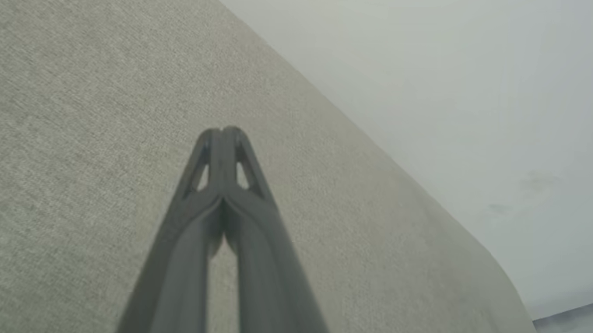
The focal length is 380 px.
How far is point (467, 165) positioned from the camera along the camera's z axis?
2.786 ft

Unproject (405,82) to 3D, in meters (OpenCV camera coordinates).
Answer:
(0.198, -0.156, 0.713)

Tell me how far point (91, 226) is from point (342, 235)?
209 mm

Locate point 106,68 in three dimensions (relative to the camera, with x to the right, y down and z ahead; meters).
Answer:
(-0.118, -0.061, 0.220)

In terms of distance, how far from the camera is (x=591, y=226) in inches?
38.43

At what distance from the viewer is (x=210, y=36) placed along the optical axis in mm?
337

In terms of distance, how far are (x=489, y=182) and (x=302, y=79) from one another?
0.604m

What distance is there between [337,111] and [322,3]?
0.792ft

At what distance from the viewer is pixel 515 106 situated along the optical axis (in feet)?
2.464

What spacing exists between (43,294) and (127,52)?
0.159m

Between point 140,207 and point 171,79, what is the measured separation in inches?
4.20

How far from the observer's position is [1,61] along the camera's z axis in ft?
0.555

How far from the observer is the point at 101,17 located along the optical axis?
238 mm

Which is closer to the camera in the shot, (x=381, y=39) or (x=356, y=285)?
(x=356, y=285)

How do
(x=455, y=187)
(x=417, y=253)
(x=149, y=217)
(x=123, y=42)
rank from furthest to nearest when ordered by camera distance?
(x=455, y=187)
(x=417, y=253)
(x=123, y=42)
(x=149, y=217)

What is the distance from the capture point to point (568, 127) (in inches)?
30.80

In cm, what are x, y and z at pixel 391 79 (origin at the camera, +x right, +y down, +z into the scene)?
(17.3, -16.0, 71.1)

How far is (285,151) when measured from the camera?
1.082ft

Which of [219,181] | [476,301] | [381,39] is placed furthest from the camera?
[381,39]

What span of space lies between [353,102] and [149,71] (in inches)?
21.37

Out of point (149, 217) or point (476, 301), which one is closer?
point (149, 217)

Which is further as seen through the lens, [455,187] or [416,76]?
[455,187]

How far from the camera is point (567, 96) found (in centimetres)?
73.4
